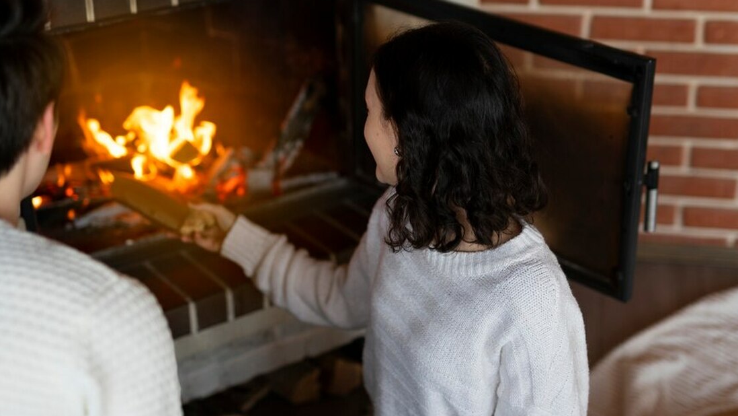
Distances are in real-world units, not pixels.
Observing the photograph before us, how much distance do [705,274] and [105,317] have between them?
1.95 m

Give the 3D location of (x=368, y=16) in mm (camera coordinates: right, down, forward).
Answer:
(-1, -412, 2259)

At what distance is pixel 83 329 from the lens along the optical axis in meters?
1.06

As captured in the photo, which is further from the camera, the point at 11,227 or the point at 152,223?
the point at 152,223

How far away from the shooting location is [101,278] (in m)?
1.09

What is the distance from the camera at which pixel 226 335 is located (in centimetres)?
226

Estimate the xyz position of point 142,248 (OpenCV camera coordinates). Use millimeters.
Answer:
(-478, 84, 2216)

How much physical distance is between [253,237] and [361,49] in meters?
0.63

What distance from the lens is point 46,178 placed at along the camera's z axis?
227 cm

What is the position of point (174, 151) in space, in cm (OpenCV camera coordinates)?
(-44, -13, 237)

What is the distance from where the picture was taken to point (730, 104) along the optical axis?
2.51 metres

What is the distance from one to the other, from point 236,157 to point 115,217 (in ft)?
1.02

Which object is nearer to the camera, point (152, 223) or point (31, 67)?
point (31, 67)

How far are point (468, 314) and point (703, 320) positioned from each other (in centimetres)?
121

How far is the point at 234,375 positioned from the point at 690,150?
1230mm

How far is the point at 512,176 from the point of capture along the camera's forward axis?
1.44m

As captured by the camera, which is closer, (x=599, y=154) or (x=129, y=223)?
(x=599, y=154)

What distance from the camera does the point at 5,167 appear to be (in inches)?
42.5

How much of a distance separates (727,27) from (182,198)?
1.33 metres

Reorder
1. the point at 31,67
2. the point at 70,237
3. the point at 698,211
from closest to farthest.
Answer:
1. the point at 31,67
2. the point at 70,237
3. the point at 698,211

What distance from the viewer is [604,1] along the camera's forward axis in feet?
8.06

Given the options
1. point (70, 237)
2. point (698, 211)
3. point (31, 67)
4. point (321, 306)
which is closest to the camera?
point (31, 67)

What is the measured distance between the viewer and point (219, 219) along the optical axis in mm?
1858
